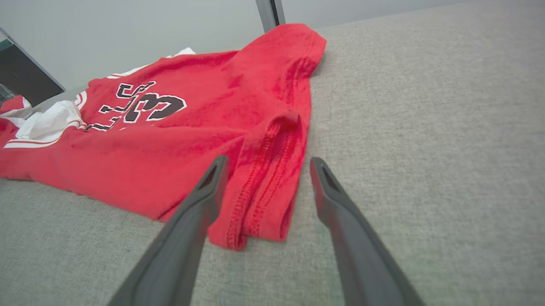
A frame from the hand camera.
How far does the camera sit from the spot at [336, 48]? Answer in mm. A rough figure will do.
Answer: 234 mm
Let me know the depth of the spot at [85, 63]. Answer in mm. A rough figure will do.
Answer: 776 mm
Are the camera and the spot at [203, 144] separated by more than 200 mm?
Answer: no
